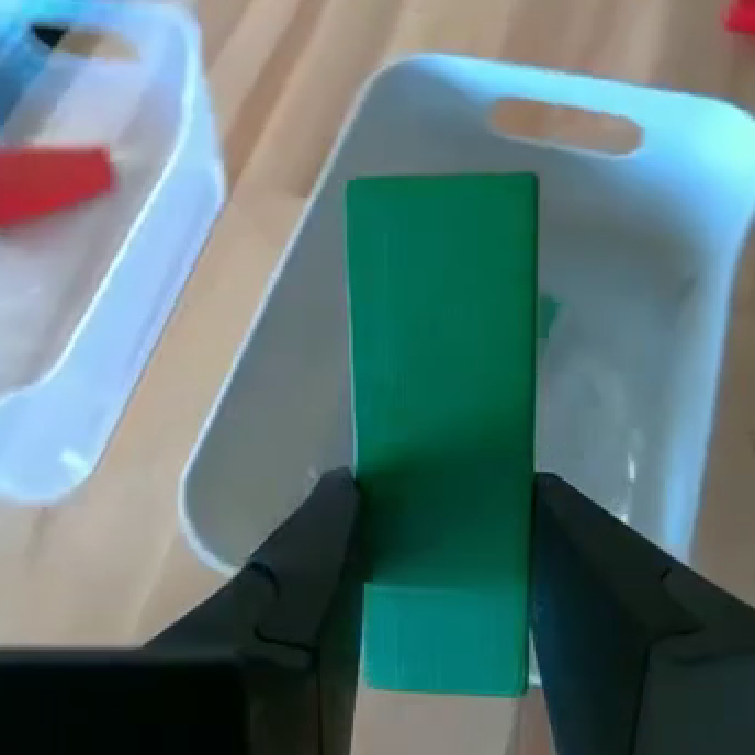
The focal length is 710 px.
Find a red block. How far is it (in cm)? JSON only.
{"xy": [34, 181], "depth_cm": 33.5}
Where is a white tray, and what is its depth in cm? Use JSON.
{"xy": [648, 209], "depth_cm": 28.2}
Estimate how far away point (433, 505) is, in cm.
9.7
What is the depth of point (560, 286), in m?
0.30
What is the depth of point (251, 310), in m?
0.31
